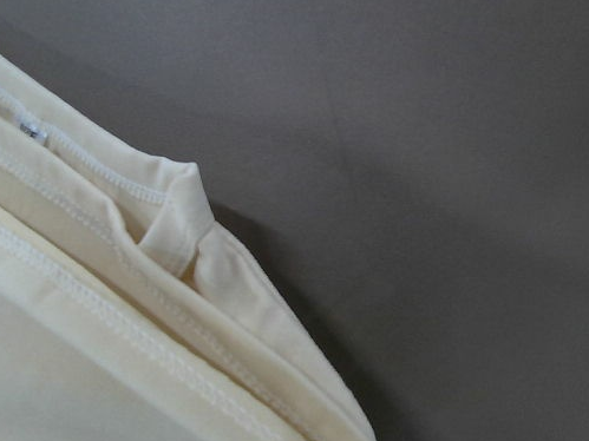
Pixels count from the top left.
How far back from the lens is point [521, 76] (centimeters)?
It's roughly 18.6 centimetres from the lens.

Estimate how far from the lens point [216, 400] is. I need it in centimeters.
Around 18.4 centimetres.

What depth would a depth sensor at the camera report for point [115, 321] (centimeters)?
It's roughly 19.8 centimetres from the lens.

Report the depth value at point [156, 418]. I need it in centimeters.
About 19.5 centimetres from the camera.

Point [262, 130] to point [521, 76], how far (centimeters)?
Approximately 9.4 centimetres.

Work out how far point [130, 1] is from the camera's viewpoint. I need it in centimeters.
22.0 centimetres.

